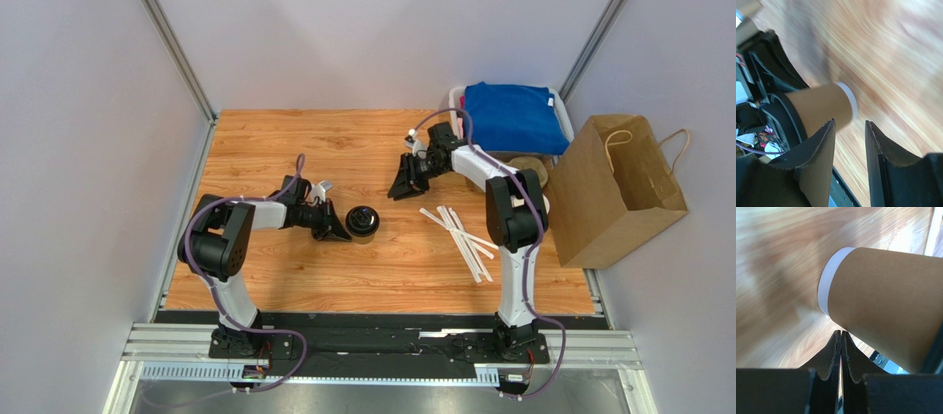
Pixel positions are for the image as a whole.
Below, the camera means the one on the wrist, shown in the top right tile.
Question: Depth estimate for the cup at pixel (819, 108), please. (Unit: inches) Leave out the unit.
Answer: 8.9

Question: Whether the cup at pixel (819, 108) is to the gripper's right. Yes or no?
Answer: No

